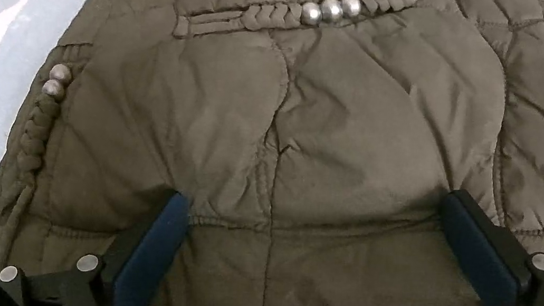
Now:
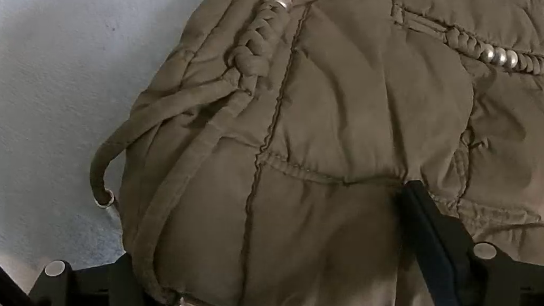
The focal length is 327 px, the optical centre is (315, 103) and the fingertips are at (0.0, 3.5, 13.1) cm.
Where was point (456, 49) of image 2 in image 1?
[260, 29]
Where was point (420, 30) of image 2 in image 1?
[207, 31]
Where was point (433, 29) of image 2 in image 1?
[225, 20]
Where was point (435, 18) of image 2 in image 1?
[225, 6]
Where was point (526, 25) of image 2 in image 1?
out of view
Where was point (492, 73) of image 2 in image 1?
[316, 38]
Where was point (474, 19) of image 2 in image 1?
out of view
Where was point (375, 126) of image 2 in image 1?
[137, 172]
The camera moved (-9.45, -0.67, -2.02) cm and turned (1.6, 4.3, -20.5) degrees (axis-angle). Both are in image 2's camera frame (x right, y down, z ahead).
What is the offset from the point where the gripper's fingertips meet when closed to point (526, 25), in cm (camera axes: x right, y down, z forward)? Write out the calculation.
Match in image 1: out of view, so can't triangulate
Depth by eye ≈ 17.8 cm
Right of the camera ≈ 14.0 cm
Down from the camera ≈ -5.2 cm
Offset = (right, down, depth) − fingertips = (14.0, -5.2, 17.8) − (0.0, 3.5, 13.1) = (14.0, -8.7, 4.7) cm
Would closing now pinch that exact spot? no
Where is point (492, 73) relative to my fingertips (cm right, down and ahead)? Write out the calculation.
Match in image 1: (316, 38)
Lens distortion: too large to triangulate
Depth by eye ≈ 14.7 cm
Right of the camera ≈ 8.9 cm
Down from the camera ≈ -1.5 cm
Offset = (right, down, depth) − fingertips = (8.9, -1.5, 14.7) − (0.0, 3.5, 13.1) = (8.9, -5.0, 1.6) cm
Would closing now pinch that exact spot? no
